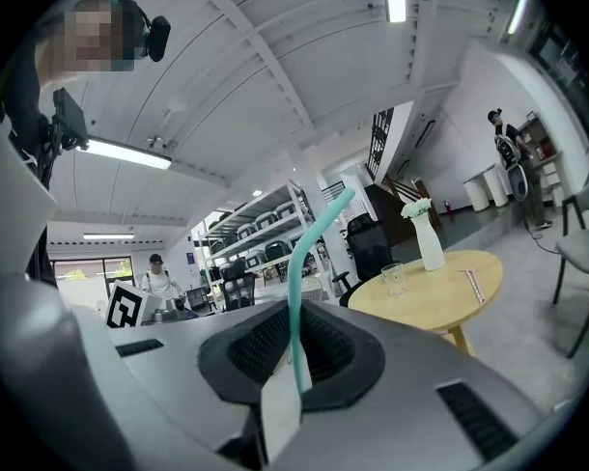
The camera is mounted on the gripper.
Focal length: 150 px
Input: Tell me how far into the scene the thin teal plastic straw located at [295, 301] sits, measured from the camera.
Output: 10 cm
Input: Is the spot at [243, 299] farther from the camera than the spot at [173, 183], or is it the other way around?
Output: the spot at [173, 183]
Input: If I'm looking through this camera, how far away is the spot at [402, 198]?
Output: 451 cm
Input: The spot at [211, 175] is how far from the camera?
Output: 236 cm
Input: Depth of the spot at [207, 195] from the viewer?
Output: 290 cm
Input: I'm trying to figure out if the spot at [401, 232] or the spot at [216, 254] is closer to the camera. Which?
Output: the spot at [216, 254]
